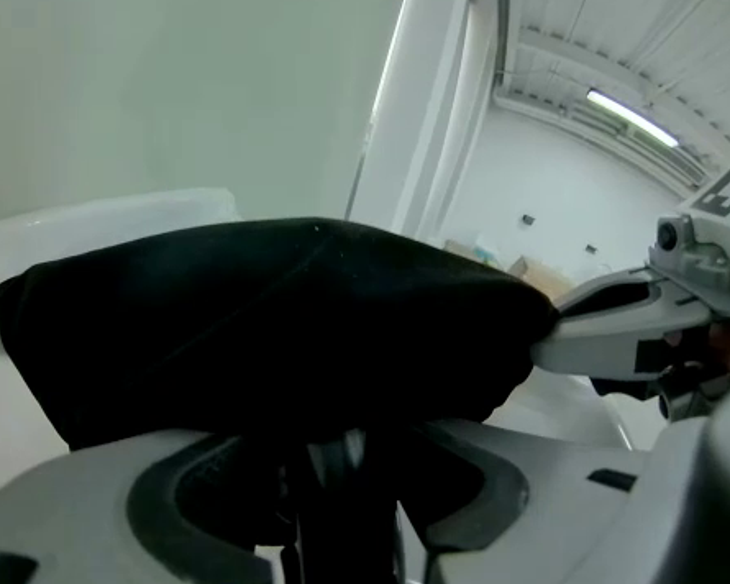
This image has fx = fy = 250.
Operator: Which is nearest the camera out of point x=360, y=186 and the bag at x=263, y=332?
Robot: the bag at x=263, y=332
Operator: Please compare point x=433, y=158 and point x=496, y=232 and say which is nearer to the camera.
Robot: point x=433, y=158
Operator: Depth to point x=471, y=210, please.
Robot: 3.43 m
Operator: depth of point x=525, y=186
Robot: 3.09 m
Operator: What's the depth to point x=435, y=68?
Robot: 0.76 m
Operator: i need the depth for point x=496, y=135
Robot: 2.96 m
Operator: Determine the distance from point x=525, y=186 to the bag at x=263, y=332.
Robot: 4.06 m
